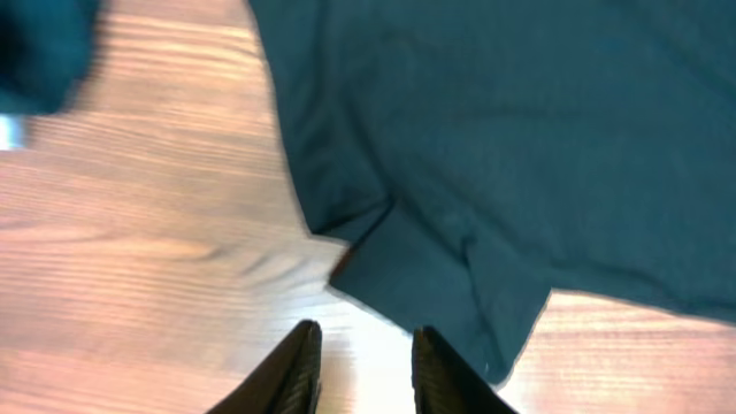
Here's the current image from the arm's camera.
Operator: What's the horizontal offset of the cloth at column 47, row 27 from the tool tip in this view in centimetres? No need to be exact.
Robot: 20 centimetres left.
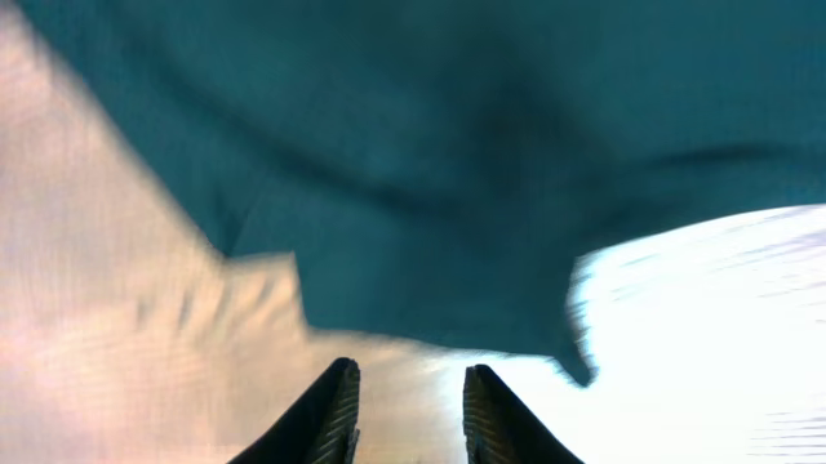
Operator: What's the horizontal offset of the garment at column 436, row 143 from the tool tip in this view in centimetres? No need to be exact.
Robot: 1 centimetre right.
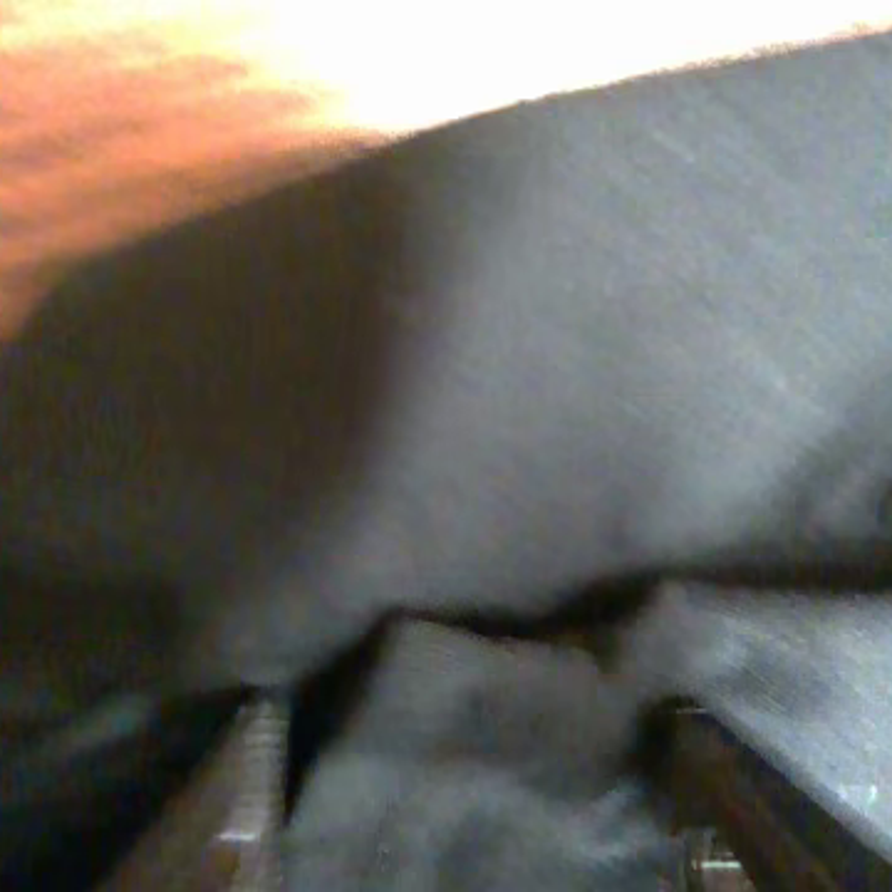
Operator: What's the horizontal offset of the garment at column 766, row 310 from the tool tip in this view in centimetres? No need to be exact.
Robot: 3 centimetres right.
